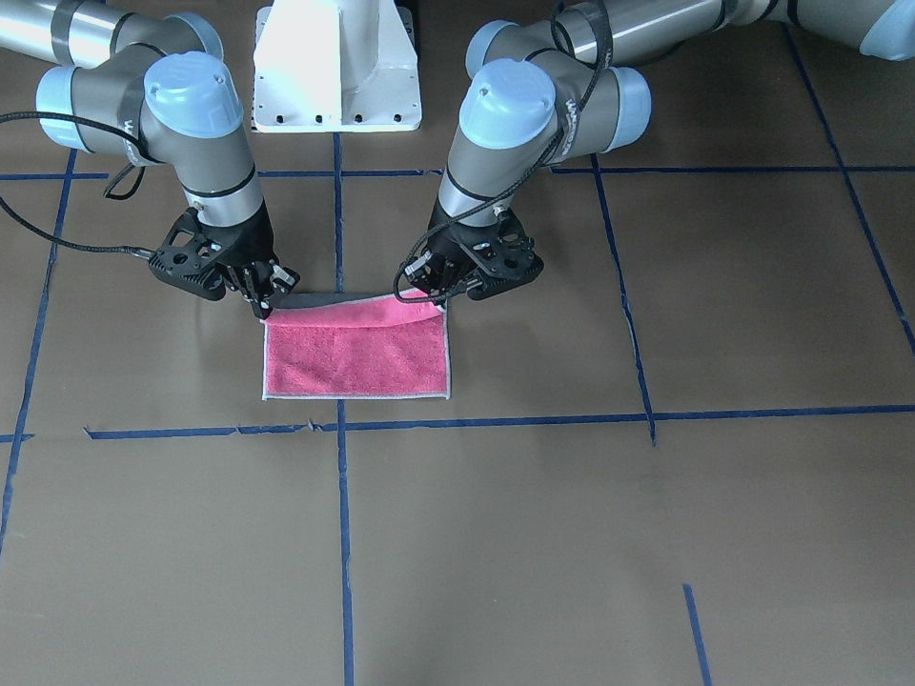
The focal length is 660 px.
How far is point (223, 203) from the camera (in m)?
0.64
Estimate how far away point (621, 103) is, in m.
0.62
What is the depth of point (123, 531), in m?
0.77
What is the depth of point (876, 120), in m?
1.09
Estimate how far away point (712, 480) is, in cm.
82.4
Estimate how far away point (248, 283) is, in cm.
76.7
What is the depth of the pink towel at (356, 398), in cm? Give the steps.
Endpoints: (263, 399), (449, 398)
Physical span ~ 24.0 cm
Span in the image = sqrt((449 - 263)**2 + (399 - 398)**2) = 186 px
Depth = focal length * physical span / span in the image = 660 * 24.0 / 186 = 85.2 cm
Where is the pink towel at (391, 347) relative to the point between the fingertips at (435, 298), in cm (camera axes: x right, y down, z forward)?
-5.7, 6.3, 2.5
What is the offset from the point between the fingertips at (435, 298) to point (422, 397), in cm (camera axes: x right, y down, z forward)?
-1.6, 12.9, -0.2
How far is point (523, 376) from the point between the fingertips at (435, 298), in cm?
15.9
